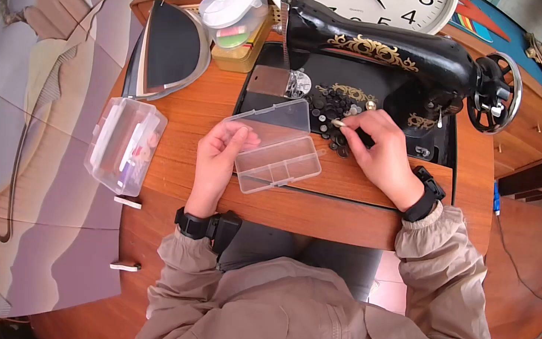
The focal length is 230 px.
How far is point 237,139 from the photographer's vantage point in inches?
12.96

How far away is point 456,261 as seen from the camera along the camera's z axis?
235 mm

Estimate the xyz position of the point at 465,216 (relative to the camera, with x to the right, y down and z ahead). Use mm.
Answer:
(355, 91, 302)

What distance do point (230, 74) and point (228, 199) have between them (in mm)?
235

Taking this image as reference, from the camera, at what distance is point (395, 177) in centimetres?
26.8

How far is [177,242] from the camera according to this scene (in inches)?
12.42

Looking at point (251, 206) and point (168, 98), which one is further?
point (168, 98)

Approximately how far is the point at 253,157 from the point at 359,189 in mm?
179

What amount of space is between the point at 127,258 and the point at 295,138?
1365mm

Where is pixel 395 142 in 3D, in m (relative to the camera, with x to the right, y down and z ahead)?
(0.156, -0.034, 0.256)

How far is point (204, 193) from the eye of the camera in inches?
12.48

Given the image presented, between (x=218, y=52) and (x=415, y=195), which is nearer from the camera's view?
(x=415, y=195)

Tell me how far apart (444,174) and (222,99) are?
1.429ft

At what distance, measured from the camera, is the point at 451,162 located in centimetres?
34.0

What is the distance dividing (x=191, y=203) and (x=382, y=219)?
0.297 m

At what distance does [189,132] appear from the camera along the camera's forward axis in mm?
402

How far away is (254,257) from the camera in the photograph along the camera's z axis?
0.537 metres

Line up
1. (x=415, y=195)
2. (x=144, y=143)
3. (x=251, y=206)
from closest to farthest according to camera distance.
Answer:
(x=415, y=195) < (x=251, y=206) < (x=144, y=143)

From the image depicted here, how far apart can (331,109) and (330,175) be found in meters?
0.117

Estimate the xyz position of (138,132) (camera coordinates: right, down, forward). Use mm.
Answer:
(-267, -71, 401)

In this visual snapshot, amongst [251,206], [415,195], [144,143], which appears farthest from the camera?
[144,143]

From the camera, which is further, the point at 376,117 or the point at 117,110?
the point at 117,110

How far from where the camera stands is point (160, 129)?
0.405 metres
